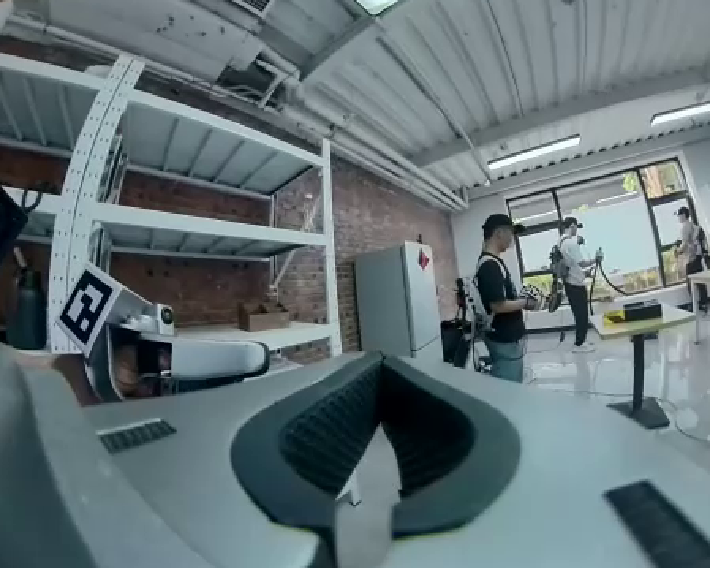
depth order point column 345, row 211 vs point column 234, row 291 - farther:
Point column 345, row 211
farther from lens, point column 464, row 222 or point column 332, row 306:
Point column 464, row 222
deeper of point column 385, row 130 and point column 404, row 203:
Point column 404, row 203
point column 258, row 64 depth:
1.04 m
